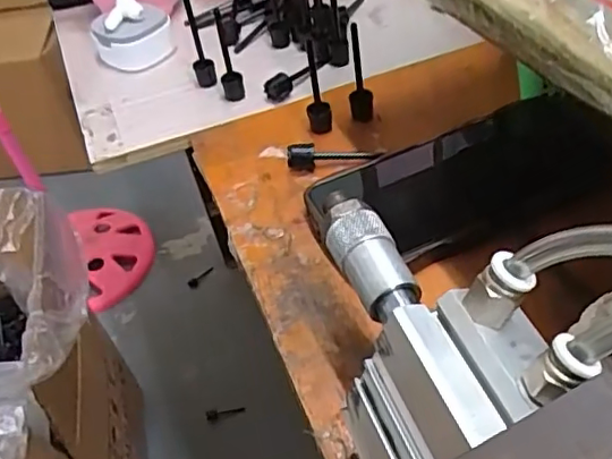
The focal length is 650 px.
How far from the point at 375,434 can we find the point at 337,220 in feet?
0.286

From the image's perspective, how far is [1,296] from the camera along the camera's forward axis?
0.945m

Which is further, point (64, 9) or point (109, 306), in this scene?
point (109, 306)

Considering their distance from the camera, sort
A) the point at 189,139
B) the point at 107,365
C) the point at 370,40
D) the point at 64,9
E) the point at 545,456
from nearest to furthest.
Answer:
the point at 545,456 < the point at 189,139 < the point at 370,40 < the point at 64,9 < the point at 107,365

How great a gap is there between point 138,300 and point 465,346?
1.186 m

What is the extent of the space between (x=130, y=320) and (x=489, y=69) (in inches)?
39.14

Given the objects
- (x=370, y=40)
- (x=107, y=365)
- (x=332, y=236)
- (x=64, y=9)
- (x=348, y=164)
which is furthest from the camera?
(x=107, y=365)

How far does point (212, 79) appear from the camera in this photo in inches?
18.41

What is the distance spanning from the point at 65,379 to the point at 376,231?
55.8cm

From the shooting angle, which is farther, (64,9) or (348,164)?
(64,9)

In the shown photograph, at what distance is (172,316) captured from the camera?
1257mm

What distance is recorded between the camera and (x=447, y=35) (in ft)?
1.723

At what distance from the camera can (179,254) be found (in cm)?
136.6

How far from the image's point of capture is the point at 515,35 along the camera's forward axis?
232 mm

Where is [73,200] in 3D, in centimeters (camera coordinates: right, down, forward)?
(-53.2, -6.5, 153.7)

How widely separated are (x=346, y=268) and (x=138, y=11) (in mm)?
326

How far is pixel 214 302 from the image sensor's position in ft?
4.104

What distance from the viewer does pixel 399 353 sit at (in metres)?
0.190

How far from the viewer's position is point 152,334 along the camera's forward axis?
123.2cm

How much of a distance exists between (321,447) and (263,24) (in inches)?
13.98

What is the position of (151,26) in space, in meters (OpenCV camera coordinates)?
(-0.112, -0.148, 0.493)

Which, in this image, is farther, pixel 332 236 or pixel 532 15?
pixel 332 236

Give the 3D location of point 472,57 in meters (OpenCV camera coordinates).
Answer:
(0.115, -0.119, 0.446)
